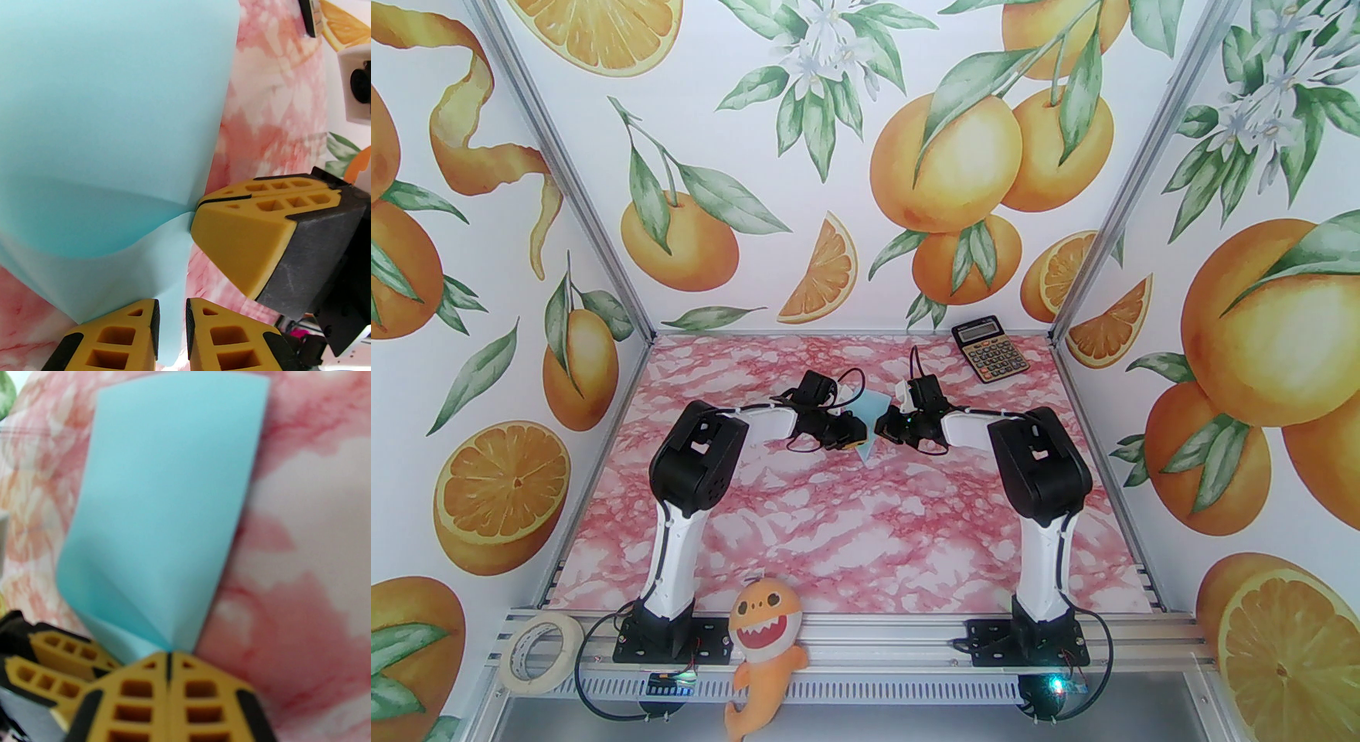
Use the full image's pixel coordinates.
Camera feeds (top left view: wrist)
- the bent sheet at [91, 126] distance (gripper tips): 0.070 m
